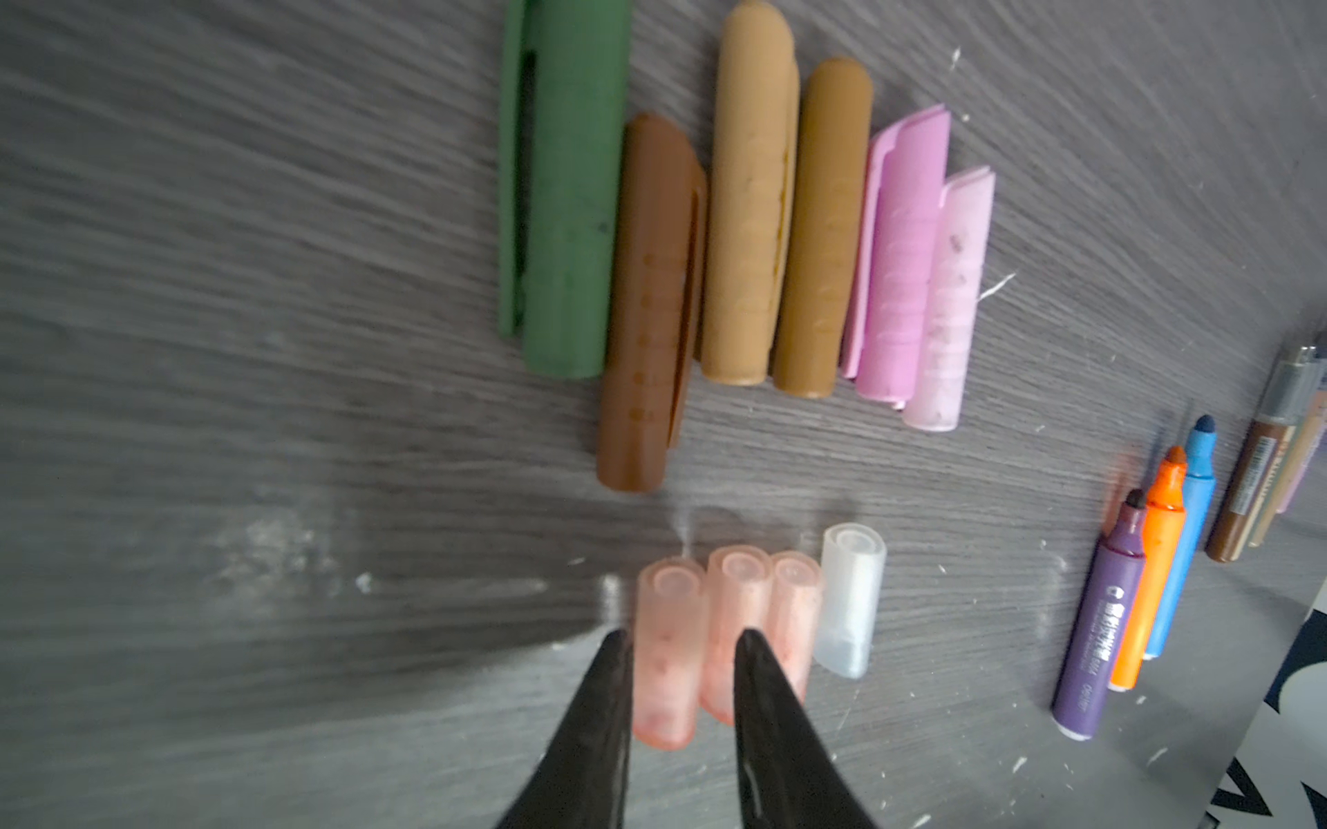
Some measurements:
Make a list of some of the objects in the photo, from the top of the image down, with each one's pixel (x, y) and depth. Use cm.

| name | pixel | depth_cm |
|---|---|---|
| brown marker | [835, 126] | 8.5 |
| tan marker cap | [754, 155] | 7.9 |
| pink marker cap | [960, 242] | 10.5 |
| brown marker | [660, 247] | 7.5 |
| pink marker cap | [884, 328] | 10.4 |
| blue marker | [1198, 486] | 21.0 |
| orange marker | [1165, 517] | 20.4 |
| translucent white plastic tube | [853, 556] | 11.9 |
| pink marker cap | [739, 579] | 10.1 |
| pink marker cap | [797, 599] | 11.1 |
| purple marker | [1108, 600] | 20.6 |
| pink marker cap | [671, 626] | 9.6 |

